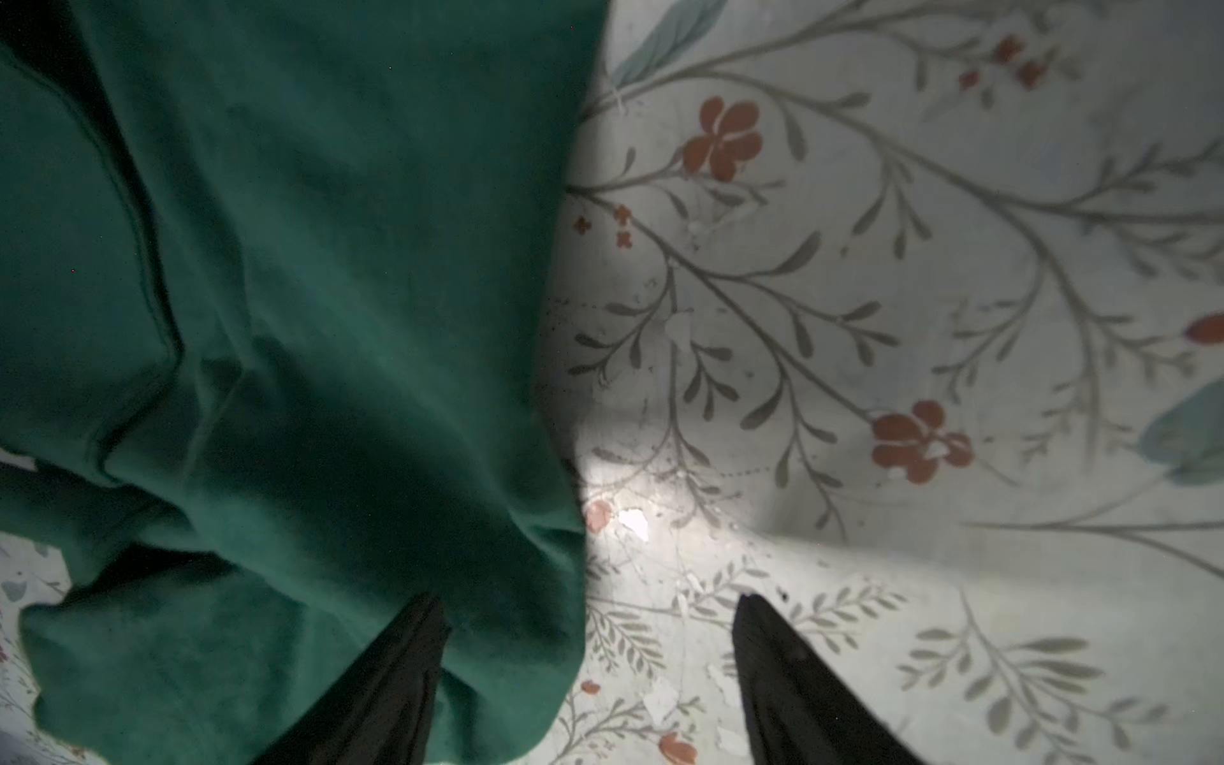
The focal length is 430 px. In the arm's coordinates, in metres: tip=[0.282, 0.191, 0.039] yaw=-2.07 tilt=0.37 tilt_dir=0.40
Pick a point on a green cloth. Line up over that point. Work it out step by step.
Green cloth: at (282, 184)
Spot straight below the gripper: (617, 535)
Offset right in the picture ≈ -0.079 m
Offset up in the picture ≈ 0.088 m
Picture right, in the arm's axes = (cos(yaw), sin(yaw)) = (cos(-2.07), sin(-2.07)) = (-0.479, -0.878)
Picture up, in the arm's axes = (-sin(yaw), cos(yaw)) = (0.878, -0.479)
Move = offset right × picture right + offset up × picture up = -0.079 × (-0.479, -0.878) + 0.088 × (0.878, -0.479) = (0.115, 0.027) m
New position = tip + move = (0.282, 0.191) + (0.115, 0.027) = (0.397, 0.218) m
Length of the move = √(0.115² + 0.027²) = 0.118 m
Already lined up (within 0.02 m)? 0.118 ≥ 0.02, so no
